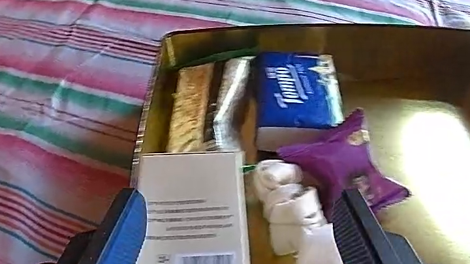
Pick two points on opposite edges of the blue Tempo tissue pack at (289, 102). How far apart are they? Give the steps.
Physical size ≈ 5.3 cm
Endpoints: (256, 102), (341, 102)
Size in pixels = 341 − 256 = 85 px
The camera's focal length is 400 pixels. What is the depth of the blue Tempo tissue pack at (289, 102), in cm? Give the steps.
Depth = focal length × physical size / size in pixels = 400 × 5.3 / 85 = 24.9 cm
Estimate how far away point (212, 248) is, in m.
0.156
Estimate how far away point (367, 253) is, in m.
0.084
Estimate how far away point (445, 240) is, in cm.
21.0
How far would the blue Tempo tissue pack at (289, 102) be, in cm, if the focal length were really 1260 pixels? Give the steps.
Depth = focal length × physical size / size in pixels = 1260 × 5.3 / 85 = 78.6 cm
